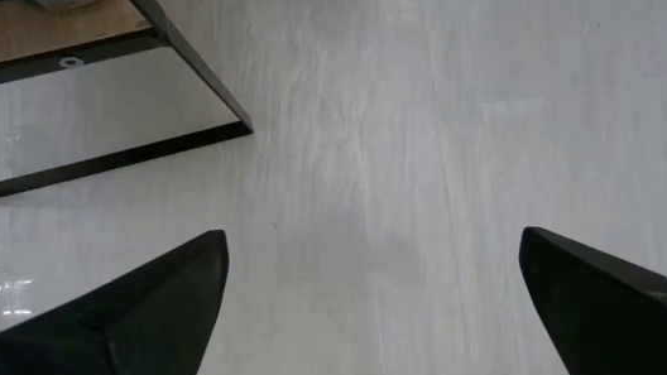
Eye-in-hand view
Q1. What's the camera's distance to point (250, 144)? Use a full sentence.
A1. The depth of point (250, 144) is 28 centimetres.

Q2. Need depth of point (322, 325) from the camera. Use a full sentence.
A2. The estimated depth of point (322, 325) from the camera is 27 centimetres.

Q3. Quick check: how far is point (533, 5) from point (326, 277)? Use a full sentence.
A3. The 3D distance between point (533, 5) and point (326, 277) comes to 24 centimetres.

